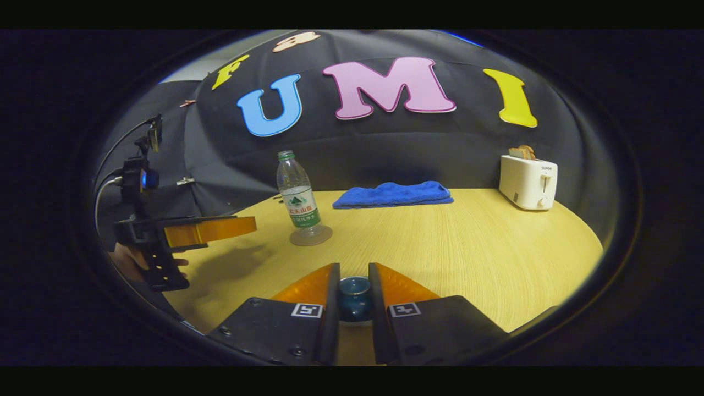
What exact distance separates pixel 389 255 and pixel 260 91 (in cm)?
87.5

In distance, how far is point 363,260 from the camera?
300 millimetres

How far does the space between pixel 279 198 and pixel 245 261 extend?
532 millimetres

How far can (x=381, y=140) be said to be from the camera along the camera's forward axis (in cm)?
55.6

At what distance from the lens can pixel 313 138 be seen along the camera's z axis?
2.053ft

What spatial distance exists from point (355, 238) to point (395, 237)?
0.089 m

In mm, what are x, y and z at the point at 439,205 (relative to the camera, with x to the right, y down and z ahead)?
(253, 10, 473)

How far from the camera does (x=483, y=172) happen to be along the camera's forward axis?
487mm

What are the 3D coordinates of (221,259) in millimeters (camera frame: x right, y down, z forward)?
(-332, 165, 330)

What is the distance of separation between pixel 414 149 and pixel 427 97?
0.680 ft

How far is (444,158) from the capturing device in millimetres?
516

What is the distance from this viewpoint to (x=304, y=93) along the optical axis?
0.534 m

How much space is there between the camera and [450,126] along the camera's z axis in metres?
0.448

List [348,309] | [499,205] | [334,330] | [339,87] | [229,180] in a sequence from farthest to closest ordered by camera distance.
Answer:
[229,180] > [339,87] > [499,205] > [348,309] > [334,330]

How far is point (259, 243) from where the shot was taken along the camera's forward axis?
40.6 centimetres

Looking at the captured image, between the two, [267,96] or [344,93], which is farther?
[267,96]

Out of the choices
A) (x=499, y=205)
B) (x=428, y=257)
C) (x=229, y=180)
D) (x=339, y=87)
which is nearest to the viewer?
(x=428, y=257)

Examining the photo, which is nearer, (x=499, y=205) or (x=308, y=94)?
(x=499, y=205)

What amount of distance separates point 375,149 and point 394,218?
0.293m

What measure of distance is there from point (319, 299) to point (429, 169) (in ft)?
1.923

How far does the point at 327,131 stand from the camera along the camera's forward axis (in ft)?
1.947

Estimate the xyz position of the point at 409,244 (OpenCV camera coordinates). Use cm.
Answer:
(11.1, 9.3, 32.3)

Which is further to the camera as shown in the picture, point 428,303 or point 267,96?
point 267,96
